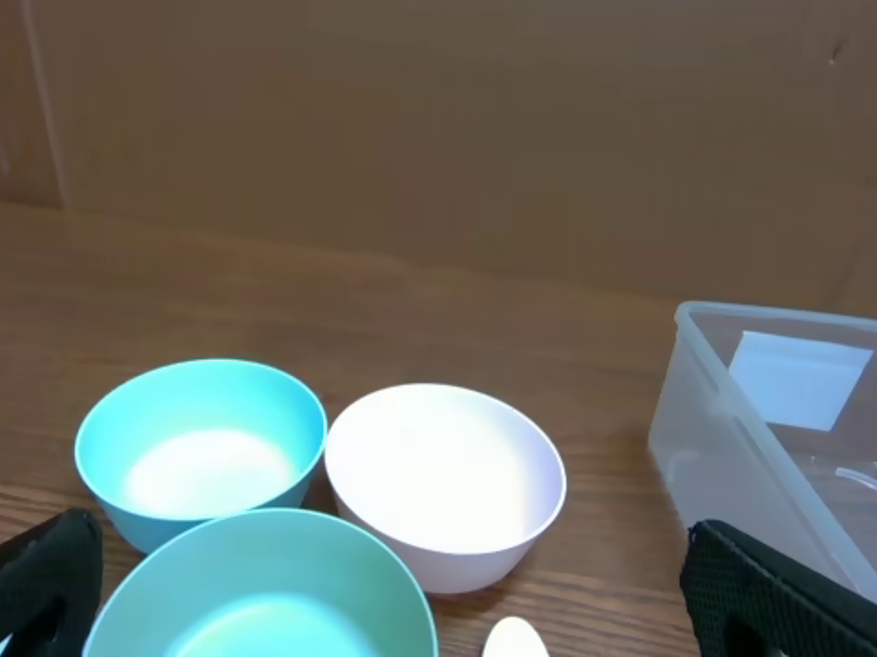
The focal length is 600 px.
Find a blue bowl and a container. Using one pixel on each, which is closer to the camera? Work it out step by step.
Blue bowl: pixel (276, 583), depth ≈ 25.8 cm
Container: pixel (446, 475), depth ≈ 34.2 cm
Depths: 25.8 < 34.2
Closer to the camera: blue bowl
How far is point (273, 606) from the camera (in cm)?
25.7
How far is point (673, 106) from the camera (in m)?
0.52
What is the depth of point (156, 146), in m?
0.59
